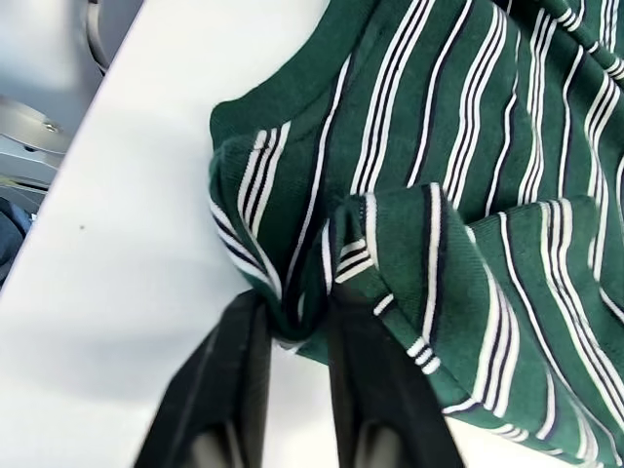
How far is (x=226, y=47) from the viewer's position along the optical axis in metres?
0.122

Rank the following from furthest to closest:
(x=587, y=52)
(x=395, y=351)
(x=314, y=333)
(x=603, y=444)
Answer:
(x=587, y=52) → (x=603, y=444) → (x=314, y=333) → (x=395, y=351)

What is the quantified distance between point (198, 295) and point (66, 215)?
0.050m

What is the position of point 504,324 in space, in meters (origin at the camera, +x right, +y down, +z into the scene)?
(0.072, 0.026, 0.110)

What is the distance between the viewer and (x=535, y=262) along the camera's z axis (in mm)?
139

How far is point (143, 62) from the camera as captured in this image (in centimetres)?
11.1

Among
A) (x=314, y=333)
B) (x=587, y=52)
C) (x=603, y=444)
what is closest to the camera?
(x=314, y=333)

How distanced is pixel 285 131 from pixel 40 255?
9.2cm

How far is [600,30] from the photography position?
0.627 feet

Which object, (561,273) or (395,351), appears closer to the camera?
(395,351)

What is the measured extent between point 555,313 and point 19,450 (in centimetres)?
21.3

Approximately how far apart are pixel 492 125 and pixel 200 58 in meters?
0.137

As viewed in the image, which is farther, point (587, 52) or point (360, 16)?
point (587, 52)

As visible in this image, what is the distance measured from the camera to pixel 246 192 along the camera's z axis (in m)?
0.104

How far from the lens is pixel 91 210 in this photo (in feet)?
0.325

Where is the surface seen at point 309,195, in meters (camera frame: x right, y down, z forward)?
(0.000, -0.022, 0.111)

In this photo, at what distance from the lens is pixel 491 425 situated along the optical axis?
116 mm

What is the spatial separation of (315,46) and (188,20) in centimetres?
5.3

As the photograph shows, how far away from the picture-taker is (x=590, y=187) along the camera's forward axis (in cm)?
16.2

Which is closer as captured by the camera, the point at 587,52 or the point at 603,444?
the point at 603,444

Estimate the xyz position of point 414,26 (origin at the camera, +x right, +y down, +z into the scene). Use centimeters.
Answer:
(5.0, -10.8, 14.0)

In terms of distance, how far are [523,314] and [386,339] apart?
105 millimetres

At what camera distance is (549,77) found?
176 mm
